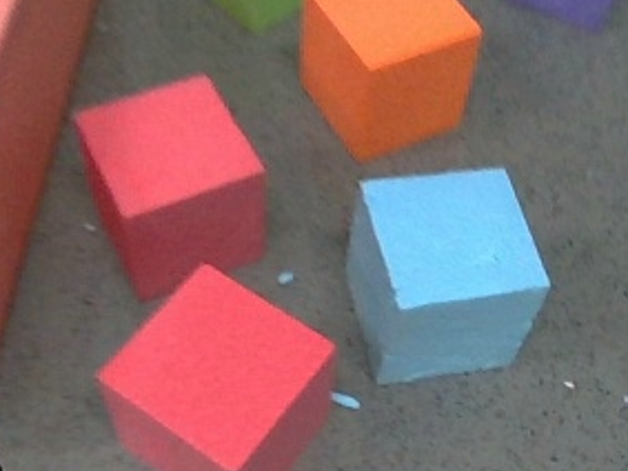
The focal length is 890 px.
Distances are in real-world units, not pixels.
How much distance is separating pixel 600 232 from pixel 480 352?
105 millimetres

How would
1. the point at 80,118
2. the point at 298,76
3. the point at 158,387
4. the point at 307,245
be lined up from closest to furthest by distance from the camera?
the point at 158,387
the point at 80,118
the point at 307,245
the point at 298,76

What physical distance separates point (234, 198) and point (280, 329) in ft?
0.230

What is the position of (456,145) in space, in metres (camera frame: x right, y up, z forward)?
(0.070, 0.044, 0.451)

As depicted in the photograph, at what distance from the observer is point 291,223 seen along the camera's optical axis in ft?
1.355

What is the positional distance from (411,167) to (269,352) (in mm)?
167

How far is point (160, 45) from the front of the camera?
0.487 meters

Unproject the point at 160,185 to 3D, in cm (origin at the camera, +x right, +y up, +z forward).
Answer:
(-5.9, 1.9, 34.5)

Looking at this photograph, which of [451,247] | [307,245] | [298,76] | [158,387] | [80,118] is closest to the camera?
[158,387]

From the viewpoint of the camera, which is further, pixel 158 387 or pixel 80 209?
pixel 80 209

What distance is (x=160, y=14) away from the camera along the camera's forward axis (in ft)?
1.651

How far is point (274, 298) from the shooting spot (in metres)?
0.386

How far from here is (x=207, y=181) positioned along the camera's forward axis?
34.8 cm

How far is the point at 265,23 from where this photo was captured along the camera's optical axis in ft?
1.631

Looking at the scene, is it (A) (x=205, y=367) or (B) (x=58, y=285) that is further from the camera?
(B) (x=58, y=285)

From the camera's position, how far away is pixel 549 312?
1.281ft

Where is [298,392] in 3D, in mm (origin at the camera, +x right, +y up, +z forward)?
(-5, -53, 293)

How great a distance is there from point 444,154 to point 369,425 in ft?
0.511

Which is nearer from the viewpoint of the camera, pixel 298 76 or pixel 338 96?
pixel 338 96

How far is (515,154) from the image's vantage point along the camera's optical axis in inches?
17.68

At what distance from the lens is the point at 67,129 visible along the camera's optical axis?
443mm

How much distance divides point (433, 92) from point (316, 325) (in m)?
0.128

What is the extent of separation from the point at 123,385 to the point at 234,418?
0.039 metres
